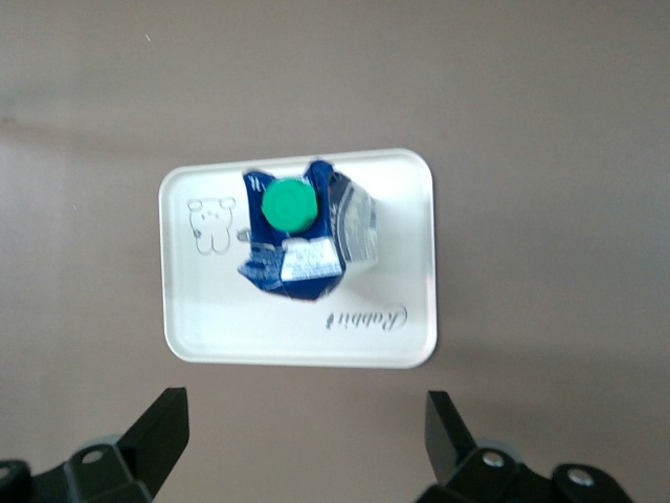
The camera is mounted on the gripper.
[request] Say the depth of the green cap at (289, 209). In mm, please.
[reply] ~237 mm
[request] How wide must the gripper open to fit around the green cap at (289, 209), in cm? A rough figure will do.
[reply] ~3 cm
